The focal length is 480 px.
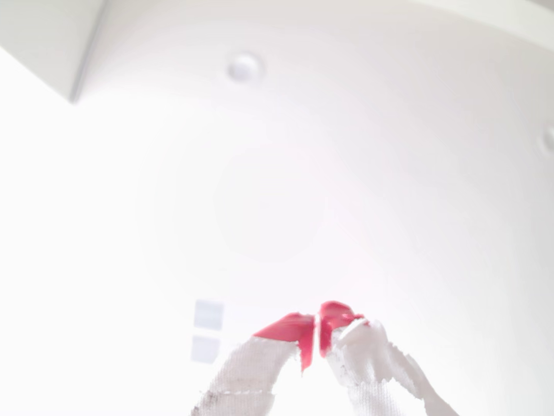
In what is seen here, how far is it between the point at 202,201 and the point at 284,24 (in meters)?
0.212

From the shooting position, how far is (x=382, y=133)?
47.3 cm

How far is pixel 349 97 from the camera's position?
476mm

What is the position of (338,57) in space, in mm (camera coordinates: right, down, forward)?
(65, -161, 481)

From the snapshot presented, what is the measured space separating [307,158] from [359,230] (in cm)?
8.8

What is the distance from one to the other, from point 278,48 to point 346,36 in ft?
0.249

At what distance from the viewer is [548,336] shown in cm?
45.9

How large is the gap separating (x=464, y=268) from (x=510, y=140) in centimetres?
15.9

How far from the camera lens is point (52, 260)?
1.470 ft

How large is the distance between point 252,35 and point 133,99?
0.471 feet

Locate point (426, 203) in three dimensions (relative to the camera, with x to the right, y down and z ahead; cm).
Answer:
(15.3, -0.5, 46.7)

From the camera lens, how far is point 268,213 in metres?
0.461

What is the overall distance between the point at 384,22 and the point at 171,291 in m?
0.369

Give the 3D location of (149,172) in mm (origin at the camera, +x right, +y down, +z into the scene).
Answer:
(-127, -36, 461)

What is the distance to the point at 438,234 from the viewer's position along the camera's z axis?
0.465 metres

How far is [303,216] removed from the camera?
46.1 cm

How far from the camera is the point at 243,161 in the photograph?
0.465m

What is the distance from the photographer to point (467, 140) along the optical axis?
18.75 inches
